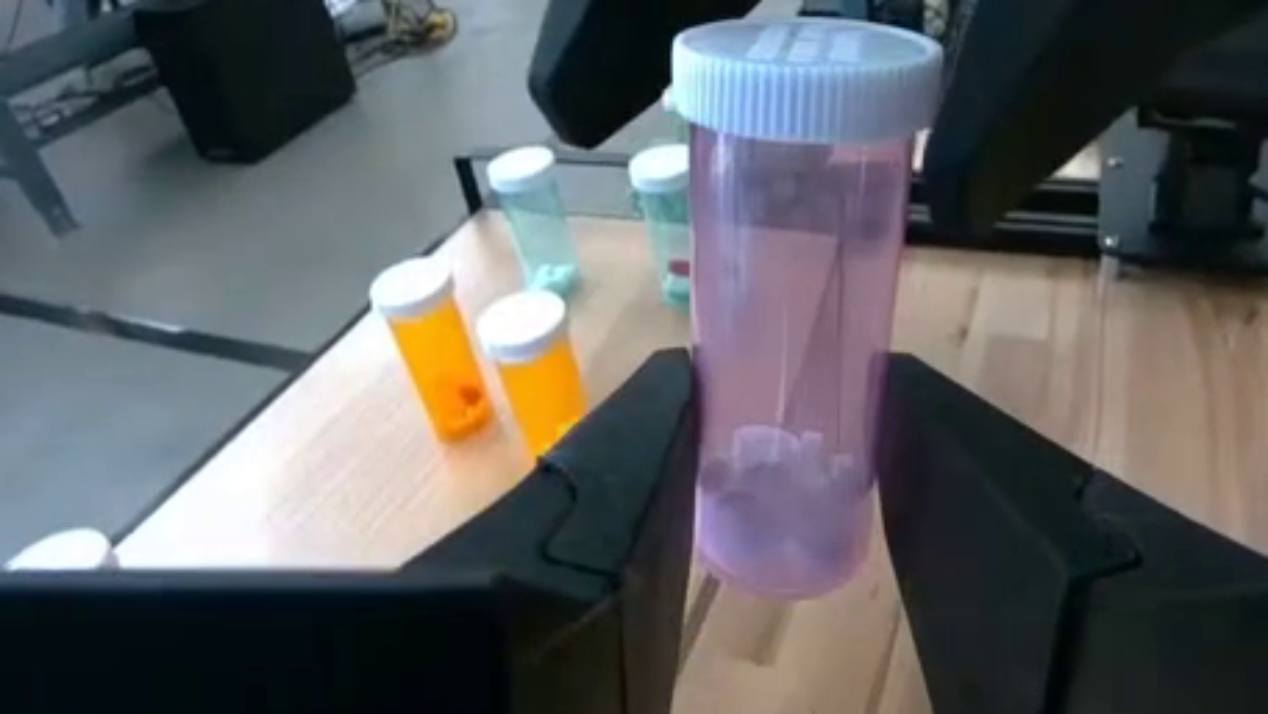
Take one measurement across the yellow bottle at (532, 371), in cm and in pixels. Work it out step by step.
True size ~ 2.2 cm
Opposite edges: (502, 385), (570, 354)
Size in pixels = sqrt((570 - 502)**2 + (385 - 354)**2) = 75 px
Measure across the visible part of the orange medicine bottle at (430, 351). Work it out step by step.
True size ~ 6.4 cm
Opposite edges: (403, 262), (456, 437)
Size in pixels = sqrt((456 - 403)**2 + (437 - 262)**2) = 183 px
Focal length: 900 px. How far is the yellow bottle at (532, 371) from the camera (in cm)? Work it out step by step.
Distance = focal length * true size / size in pixels = 900 * 2.2 / 75 = 26.4 cm
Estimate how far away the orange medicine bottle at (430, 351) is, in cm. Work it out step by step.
Distance = focal length * true size / size in pixels = 900 * 6.4 / 183 = 31.5 cm
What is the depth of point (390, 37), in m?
4.09
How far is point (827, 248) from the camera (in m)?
0.09
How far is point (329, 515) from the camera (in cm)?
29.1
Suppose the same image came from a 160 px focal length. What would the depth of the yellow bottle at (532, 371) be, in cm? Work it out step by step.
Distance = focal length * true size / size in pixels = 160 * 2.2 / 75 = 4.7 cm
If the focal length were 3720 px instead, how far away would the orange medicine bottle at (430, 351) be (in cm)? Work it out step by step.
Distance = focal length * true size / size in pixels = 3720 * 6.4 / 183 = 130.1 cm
